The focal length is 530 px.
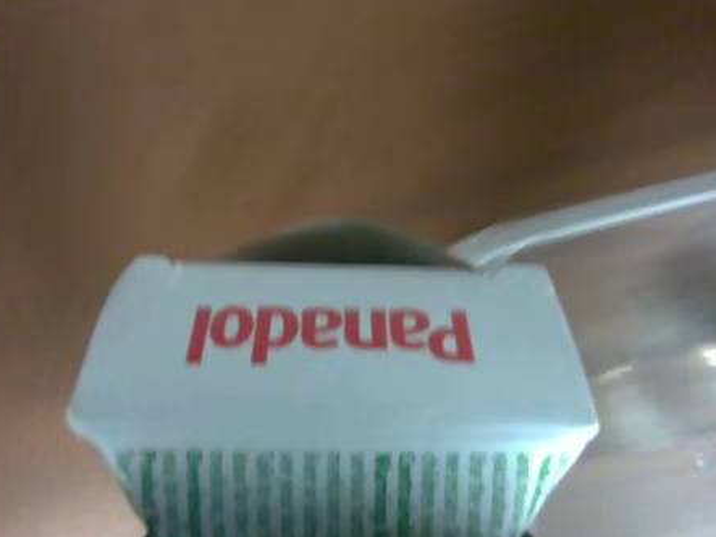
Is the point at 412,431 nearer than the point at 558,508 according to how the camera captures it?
Yes

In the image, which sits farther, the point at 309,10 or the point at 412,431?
the point at 309,10

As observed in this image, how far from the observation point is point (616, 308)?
0.816 feet

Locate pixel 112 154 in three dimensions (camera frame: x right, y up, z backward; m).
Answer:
(-0.116, 0.054, -0.245)

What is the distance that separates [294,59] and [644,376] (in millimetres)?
221

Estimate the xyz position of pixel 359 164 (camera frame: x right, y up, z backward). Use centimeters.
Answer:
(0.1, 4.8, -24.6)

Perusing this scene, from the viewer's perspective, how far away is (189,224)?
247mm

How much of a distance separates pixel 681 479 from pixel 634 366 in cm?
6.1

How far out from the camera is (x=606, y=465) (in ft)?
0.83

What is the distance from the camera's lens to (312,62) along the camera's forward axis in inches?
9.59

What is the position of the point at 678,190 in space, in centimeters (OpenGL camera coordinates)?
(14.8, 3.6, -24.6)

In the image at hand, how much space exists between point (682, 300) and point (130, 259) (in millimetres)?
262

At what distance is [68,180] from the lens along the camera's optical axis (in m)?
0.24

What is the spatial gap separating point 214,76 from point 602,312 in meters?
0.21

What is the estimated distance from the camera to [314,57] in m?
0.24

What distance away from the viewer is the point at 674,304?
249 millimetres

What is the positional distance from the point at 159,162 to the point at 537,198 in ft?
0.58

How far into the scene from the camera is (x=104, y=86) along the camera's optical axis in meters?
0.24

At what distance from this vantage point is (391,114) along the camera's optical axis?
245 millimetres

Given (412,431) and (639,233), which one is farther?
(639,233)
